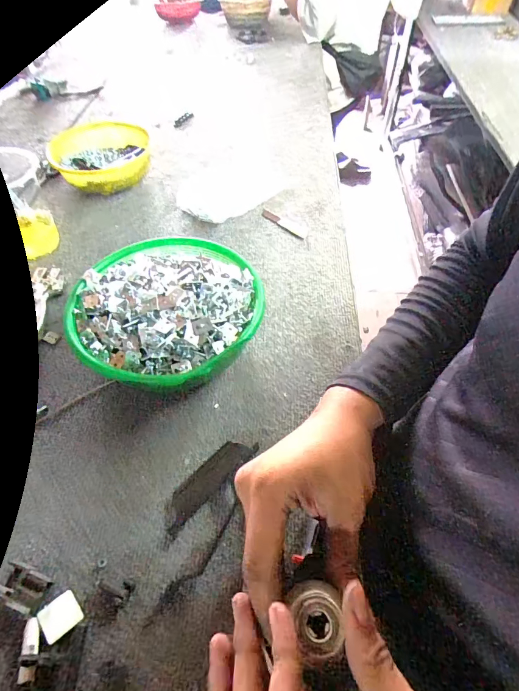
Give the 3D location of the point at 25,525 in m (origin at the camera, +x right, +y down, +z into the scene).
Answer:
(-0.231, 0.178, 0.379)

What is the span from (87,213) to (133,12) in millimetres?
337

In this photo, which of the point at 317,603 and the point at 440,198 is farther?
the point at 440,198

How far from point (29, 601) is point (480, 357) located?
39.5cm

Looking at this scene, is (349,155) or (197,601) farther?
(349,155)

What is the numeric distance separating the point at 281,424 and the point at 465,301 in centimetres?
22.9

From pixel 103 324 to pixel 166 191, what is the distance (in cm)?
38.6

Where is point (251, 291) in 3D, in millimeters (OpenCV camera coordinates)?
(-9, -67, 470)

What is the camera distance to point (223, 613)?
33.7 centimetres

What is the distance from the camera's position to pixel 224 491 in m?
0.40

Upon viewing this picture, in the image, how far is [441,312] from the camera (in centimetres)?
34.0

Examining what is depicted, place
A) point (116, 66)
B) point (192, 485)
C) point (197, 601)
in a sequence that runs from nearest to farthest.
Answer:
1. point (197, 601)
2. point (192, 485)
3. point (116, 66)

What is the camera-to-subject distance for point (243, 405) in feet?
1.51

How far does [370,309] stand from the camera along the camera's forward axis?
1968 mm

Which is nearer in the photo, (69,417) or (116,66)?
(69,417)

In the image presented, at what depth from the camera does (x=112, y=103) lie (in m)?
0.87

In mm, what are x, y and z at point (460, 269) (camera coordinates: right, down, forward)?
(188, -71, 360)

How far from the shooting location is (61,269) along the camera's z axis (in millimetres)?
583

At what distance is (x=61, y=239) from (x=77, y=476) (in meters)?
0.40

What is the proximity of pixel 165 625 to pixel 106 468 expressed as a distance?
163 millimetres

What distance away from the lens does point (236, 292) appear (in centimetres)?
46.2

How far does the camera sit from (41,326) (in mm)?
522

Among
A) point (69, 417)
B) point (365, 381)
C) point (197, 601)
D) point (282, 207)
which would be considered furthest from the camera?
point (282, 207)
